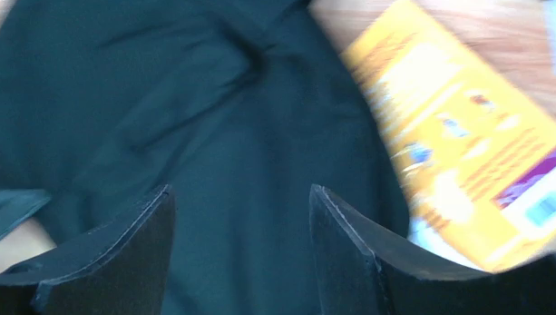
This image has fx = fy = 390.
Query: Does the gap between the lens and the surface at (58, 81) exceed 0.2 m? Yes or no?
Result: Yes.
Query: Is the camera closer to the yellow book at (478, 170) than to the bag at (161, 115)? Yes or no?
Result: Yes.
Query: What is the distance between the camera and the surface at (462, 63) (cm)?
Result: It's roughly 31.3 cm from the lens.
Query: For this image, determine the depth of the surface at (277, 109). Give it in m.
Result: Looks like 0.330 m.
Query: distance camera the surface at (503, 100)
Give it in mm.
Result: 305 mm, roughly.
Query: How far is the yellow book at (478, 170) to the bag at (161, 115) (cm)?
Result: I get 26.8 cm.
